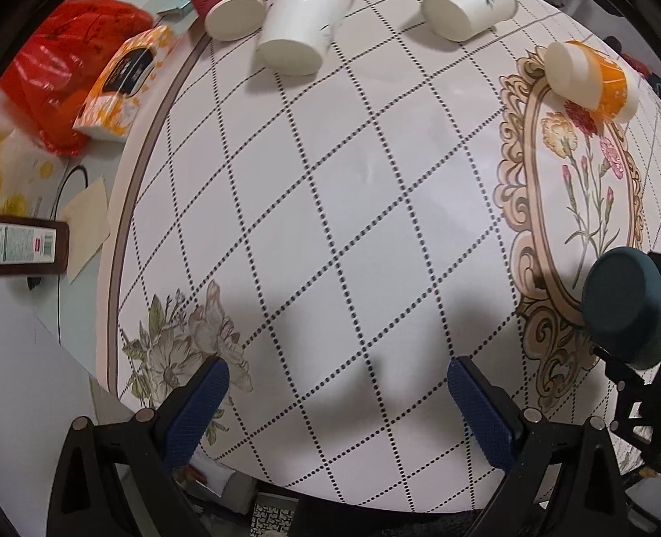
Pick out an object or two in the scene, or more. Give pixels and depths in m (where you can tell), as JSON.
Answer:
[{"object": "cup", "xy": [627, 308]}, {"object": "patterned tablecloth", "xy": [317, 192], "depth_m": 0.176}]

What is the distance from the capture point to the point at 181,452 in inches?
2.34

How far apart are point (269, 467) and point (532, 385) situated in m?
0.226

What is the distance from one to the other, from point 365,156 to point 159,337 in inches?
8.64

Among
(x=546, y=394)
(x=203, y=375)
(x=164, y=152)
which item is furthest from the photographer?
(x=164, y=152)

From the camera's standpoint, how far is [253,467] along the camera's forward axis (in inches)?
7.07

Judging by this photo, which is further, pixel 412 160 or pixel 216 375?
pixel 412 160

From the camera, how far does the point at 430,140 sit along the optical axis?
165 millimetres

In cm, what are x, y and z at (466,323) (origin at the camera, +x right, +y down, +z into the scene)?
(9.1, 3.6, 16.1)

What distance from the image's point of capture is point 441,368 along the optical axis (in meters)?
0.163

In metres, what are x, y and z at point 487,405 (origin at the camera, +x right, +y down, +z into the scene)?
(0.052, 0.045, 0.069)

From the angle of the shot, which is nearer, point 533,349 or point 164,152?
point 533,349

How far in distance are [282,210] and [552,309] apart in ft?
0.704

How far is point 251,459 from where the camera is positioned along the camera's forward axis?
7.08 inches

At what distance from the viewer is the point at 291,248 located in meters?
0.178

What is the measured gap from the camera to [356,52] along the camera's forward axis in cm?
17.2

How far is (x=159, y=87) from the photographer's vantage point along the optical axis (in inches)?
7.75

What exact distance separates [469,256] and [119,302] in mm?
305
